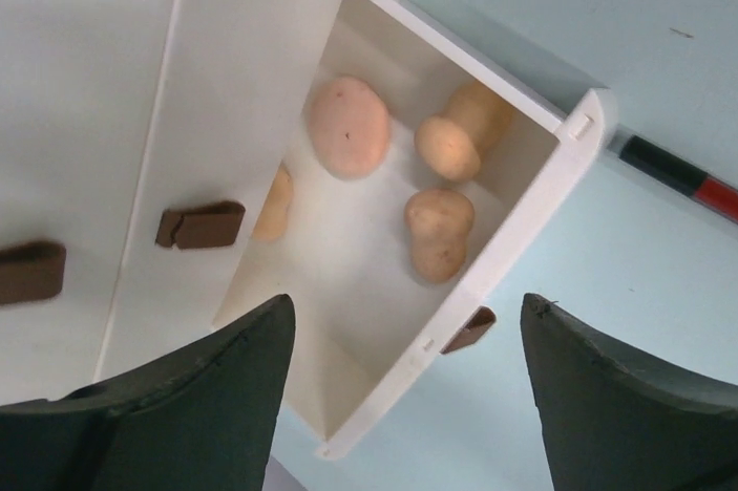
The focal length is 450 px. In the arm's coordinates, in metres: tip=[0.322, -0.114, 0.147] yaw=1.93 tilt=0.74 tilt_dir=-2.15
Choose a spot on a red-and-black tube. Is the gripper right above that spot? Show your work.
Red-and-black tube: pixel (676, 173)
Where the gripper would land: (471, 253)
Gap right in the picture: about 0.077 m
Gap up in the picture: about 0.031 m
Picture right, in the arm's axes = (cos(yaw), sin(yaw)) = (cos(1.93), sin(1.93)) = (-0.352, 0.936)
Picture up, in the arm's axes = (-sin(yaw), cos(yaw)) = (-0.936, -0.352)
Move = gap right * picture right + gap up * picture up = 0.077 * (-0.352, 0.936) + 0.031 * (-0.936, -0.352) = (-0.056, 0.061) m
Target = tip + move = (0.322, -0.114) + (-0.056, 0.061) = (0.266, -0.053) m
Length of the move = sqrt((-0.056)^2 + 0.061^2) = 0.083 m
Lined up (within 0.02 m)? 0.083 >= 0.02, so no
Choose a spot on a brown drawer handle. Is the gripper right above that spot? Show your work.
Brown drawer handle: pixel (12, 274)
Where the gripper would land: (471, 253)
Gap right in the picture: about -0.111 m
Gap up in the picture: about 0.012 m (as if seen from straight overhead; perspective puts the point's pixel below the landing spot)
Picture right, in the arm's axes = (cos(yaw), sin(yaw)) = (cos(1.93), sin(1.93)) = (-0.352, 0.936)
Picture up, in the arm's axes = (-sin(yaw), cos(yaw)) = (-0.936, -0.352)
Move = gap right * picture right + gap up * picture up = -0.111 * (-0.352, 0.936) + 0.012 * (-0.936, -0.352) = (0.028, -0.108) m
Target = tip + move = (0.322, -0.114) + (0.028, -0.108) = (0.350, -0.222) m
Length of the move = sqrt(0.028^2 + (-0.108)^2) = 0.112 m
Lined up (within 0.02 m)? 0.112 >= 0.02, so no
